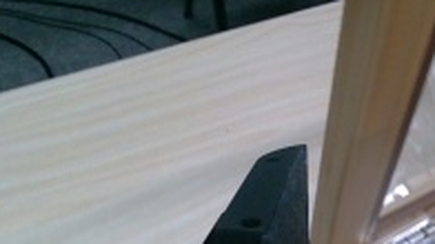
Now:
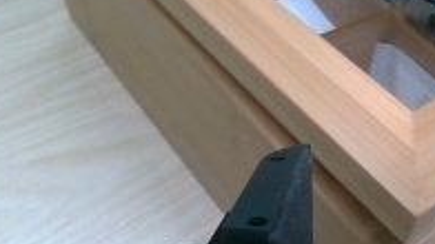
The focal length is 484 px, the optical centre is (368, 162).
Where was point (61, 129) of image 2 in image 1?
out of view
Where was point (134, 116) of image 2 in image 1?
out of view
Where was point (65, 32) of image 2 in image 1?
out of view
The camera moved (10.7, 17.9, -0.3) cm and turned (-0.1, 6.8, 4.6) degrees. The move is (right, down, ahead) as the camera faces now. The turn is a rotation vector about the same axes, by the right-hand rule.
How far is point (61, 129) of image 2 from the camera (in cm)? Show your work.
Match in image 1: out of view, so can't triangulate
Depth by eye ≈ 21.3 cm
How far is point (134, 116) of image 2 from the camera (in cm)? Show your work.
Match in image 1: out of view, so can't triangulate
Depth by eye ≈ 22.6 cm
